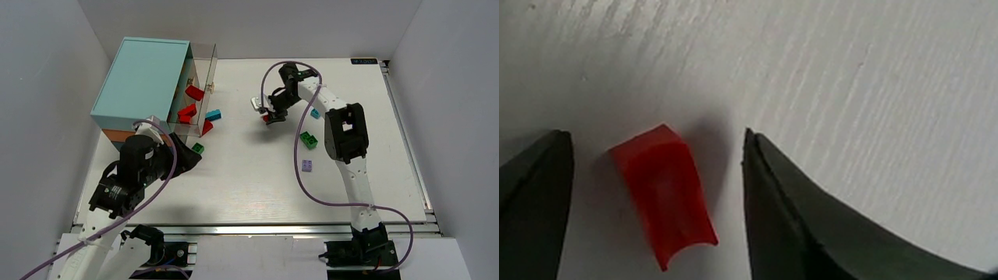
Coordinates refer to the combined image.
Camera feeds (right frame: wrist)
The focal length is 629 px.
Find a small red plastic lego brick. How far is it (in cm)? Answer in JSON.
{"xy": [666, 196], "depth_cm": 15.1}
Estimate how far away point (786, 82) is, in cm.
16.5
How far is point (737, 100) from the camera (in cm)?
16.2
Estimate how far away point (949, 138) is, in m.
0.182
